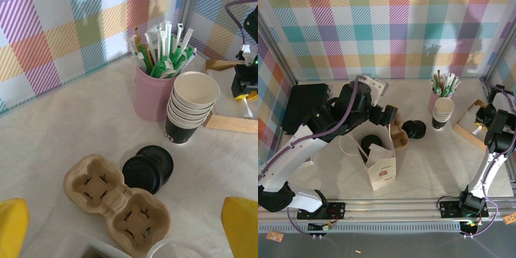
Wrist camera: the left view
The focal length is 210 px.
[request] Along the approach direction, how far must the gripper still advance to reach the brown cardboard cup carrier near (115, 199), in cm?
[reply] Roughly 22.9 cm.
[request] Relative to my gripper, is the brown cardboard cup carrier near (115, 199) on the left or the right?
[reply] Easy: left.
